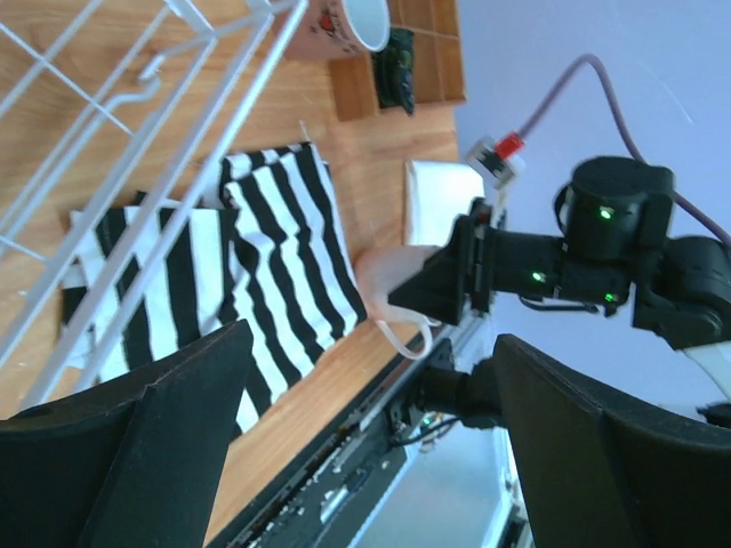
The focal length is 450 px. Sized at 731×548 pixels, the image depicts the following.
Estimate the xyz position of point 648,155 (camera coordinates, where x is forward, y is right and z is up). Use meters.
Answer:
(0.671, 0.419, 0.186)

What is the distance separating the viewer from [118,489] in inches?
2.90

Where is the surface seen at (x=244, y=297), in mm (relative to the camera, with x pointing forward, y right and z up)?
(357, -102, -16)

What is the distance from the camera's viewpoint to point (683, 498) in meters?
0.057

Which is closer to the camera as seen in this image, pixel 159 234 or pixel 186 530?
pixel 186 530

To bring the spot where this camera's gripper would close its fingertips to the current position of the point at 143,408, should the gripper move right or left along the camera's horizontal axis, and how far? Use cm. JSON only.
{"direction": "left", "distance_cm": 4.1}

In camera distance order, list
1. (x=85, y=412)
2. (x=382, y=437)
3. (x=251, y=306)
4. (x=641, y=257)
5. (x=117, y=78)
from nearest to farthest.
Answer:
(x=85, y=412) → (x=117, y=78) → (x=641, y=257) → (x=251, y=306) → (x=382, y=437)

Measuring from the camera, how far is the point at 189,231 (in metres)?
0.296

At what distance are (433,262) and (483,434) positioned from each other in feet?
2.003

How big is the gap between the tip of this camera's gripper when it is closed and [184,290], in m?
0.209

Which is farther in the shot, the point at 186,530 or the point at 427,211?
the point at 427,211

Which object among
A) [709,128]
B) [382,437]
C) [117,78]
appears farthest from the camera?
[709,128]

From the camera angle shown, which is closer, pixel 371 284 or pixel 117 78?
pixel 117 78

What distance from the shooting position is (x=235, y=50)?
0.361 metres

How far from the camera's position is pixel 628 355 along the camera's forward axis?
31.33 inches

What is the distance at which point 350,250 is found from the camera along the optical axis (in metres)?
0.505

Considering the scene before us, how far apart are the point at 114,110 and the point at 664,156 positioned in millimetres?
714

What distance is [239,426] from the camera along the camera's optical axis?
357 mm

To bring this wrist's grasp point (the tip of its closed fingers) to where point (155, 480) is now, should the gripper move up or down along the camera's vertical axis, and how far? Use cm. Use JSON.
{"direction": "down", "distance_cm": 2.1}

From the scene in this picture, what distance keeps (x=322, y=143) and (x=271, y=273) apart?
0.156 m

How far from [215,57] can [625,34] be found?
1.941 ft

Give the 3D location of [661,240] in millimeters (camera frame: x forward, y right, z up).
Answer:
(311, 203, 27)

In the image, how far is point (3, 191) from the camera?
0.239 metres

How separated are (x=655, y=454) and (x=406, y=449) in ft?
1.962

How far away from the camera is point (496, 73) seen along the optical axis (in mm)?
740

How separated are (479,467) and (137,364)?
2.500ft

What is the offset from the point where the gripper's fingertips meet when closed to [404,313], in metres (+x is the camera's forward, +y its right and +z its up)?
(0.332, 0.035, -0.020)
